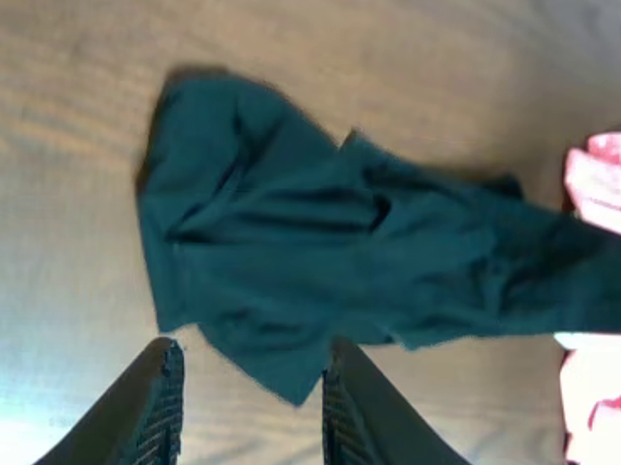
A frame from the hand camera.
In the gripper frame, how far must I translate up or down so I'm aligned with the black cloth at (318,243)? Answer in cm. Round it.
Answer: 16 centimeters down
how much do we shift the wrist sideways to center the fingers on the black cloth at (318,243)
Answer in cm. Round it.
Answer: 6 centimeters to the right
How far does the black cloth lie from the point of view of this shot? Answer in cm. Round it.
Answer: ~41 centimeters
